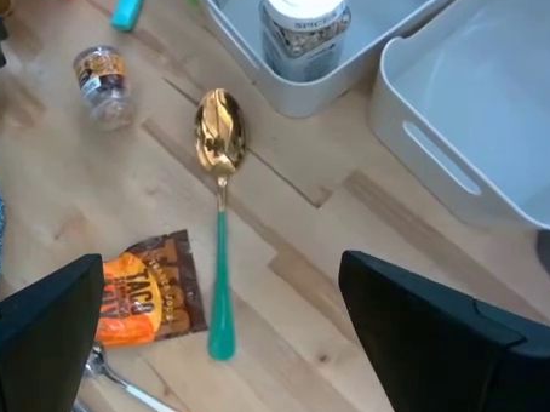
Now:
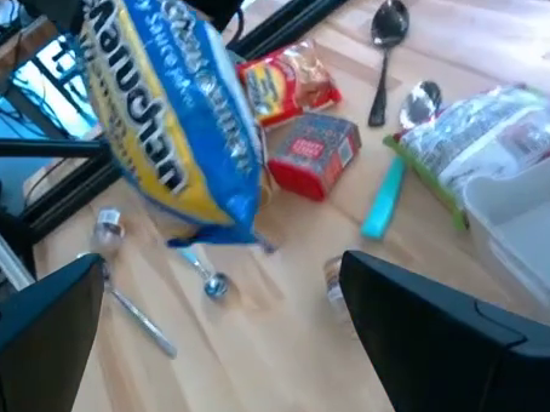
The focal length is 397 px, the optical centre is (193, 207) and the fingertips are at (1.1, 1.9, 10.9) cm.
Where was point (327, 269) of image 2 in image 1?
[78, 65]
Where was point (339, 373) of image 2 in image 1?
[102, 169]
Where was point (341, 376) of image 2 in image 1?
[104, 171]
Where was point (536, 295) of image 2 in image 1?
[250, 61]
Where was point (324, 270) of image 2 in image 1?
[74, 67]
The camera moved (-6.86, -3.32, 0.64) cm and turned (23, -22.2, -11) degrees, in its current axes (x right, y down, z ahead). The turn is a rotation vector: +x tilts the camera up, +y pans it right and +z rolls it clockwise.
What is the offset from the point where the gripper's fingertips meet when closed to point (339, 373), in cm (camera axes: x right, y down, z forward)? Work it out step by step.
Same point in image 1: (102, 169)
Lens distortion: small
Without the rotation = (102, 169) rotated by (-23, 22.2, 11) degrees = (252, 331)
Parallax in x = 252 − 339 = -87 px
Pixels from centre = 252 − 193 = 59 px
Depth = (focal length × move right − pixels from centre × move ahead) / parallax = (397 × (-6.86) − 59 × 0.64) / (-87) = (-2723.42 − 37.76) / (-87) = -2761.18 / (-87) = 31.7 cm
Right of the camera ≈ 11.8 cm
Down from the camera ≈ 13.4 cm
From the fingertips = (right, down, depth) − fingertips = (11.8, 13.4, 31.7) − (1.1, 1.9, 10.9) = (10.7, 11.5, 20.8) cm
Between the fingers? no
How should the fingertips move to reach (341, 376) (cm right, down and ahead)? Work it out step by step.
Same point in image 1: (104, 171)
Lens distortion: small
Without the rotation = (104, 171) rotated by (-23, 22.2, 11) degrees = (253, 333)
Parallax in x = 253 − 341 = -88 px
Pixels from centre = 253 − 193 = 60 px
Depth = (focal length × move right − pixels from centre × move ahead) / parallax = (397 × (-6.86) − 60 × 0.64) / (-88) = (-2723.42 − 38.4) / (-88) = -2761.82 / (-88) = 31.4 cm
Right of the camera ≈ 11.8 cm
Down from the camera ≈ 13.5 cm
From the fingertips = (right, down, depth) − fingertips = (11.8, 13.5, 31.4) − (1.1, 1.9, 10.9) = (10.7, 11.6, 20.5) cm
Between the fingers? no
